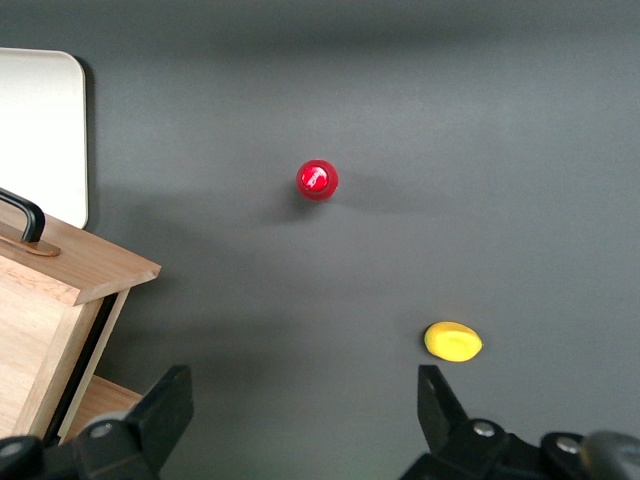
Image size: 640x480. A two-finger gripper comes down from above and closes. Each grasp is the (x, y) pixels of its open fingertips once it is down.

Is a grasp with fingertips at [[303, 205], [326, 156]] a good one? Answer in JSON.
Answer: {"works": true}

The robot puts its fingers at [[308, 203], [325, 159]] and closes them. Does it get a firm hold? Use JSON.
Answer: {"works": true}

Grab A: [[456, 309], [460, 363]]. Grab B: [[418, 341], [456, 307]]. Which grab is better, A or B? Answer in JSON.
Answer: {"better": "A", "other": "slips"}

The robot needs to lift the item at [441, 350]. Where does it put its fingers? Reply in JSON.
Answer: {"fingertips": [[423, 351], [476, 330]]}

